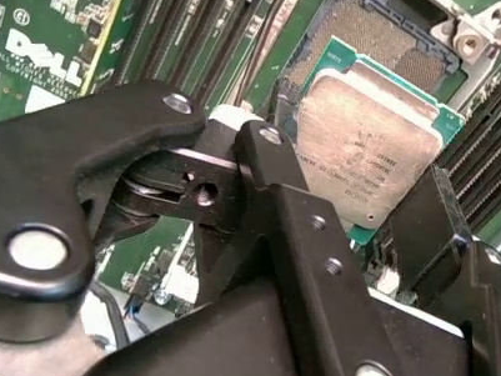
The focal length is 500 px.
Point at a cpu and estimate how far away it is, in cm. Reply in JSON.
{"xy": [374, 135], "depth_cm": 14.7}
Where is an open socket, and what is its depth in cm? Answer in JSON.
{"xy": [377, 35], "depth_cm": 17.1}
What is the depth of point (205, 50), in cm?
17.4
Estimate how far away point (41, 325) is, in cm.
6.1
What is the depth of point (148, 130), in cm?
9.4
